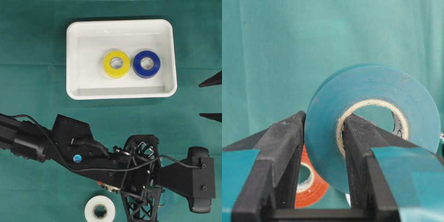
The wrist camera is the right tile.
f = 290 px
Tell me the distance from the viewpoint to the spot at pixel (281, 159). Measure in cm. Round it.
9cm

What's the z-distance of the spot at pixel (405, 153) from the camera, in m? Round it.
0.09m

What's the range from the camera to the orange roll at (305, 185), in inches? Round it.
14in

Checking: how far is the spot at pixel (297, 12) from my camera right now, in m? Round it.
0.33m

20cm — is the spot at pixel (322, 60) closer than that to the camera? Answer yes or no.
No

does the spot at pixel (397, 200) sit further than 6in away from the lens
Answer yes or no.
No

